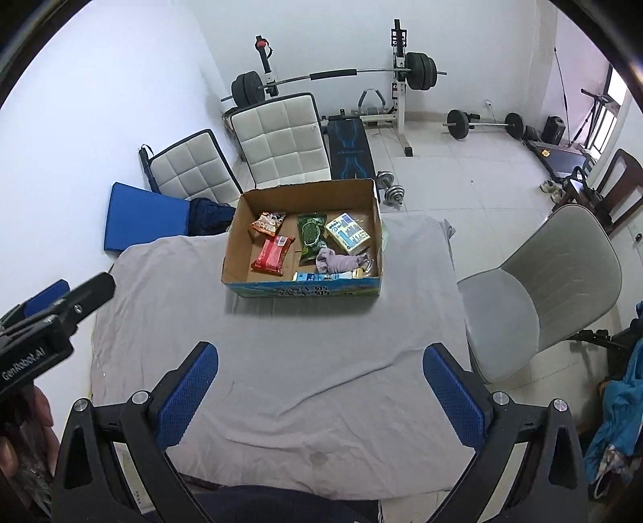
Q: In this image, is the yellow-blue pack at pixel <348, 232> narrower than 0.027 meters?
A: No.
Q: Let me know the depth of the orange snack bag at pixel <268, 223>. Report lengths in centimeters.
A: 59.4 centimeters.
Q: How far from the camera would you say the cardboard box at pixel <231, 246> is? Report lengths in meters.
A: 0.540 meters.
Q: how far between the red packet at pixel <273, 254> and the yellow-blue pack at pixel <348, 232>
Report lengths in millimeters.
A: 181 millimeters.
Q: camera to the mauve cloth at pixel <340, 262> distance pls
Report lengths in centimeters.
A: 52.3 centimeters.
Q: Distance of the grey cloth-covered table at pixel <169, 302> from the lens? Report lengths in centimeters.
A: 58.5 centimeters.
